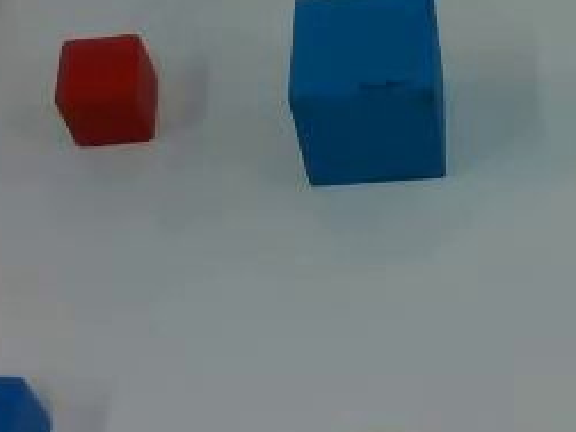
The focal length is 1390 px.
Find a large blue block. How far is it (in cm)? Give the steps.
Pixel: (366, 85)
Edges: (288, 92), (441, 81)
Apparent size = √((441 − 288)² + (92 − 81)²) = 153 px
Physical size ≈ 5.1 cm
Depth = focal length × physical size / apparent size = 1390 × 5.1 / 153 = 46.3 cm
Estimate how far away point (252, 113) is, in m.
0.53
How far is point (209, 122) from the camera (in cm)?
52.5
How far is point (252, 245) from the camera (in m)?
0.49
